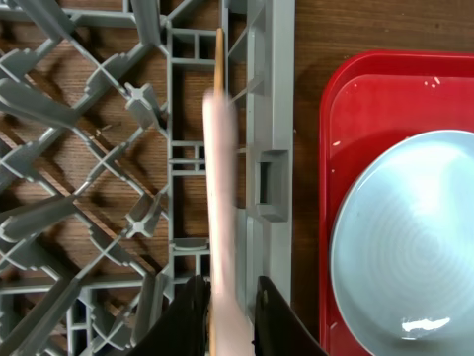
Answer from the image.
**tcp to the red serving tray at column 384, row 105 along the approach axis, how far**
Something like 17.3 cm.

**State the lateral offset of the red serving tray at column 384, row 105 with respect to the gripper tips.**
Maybe 11.7 cm to the right.

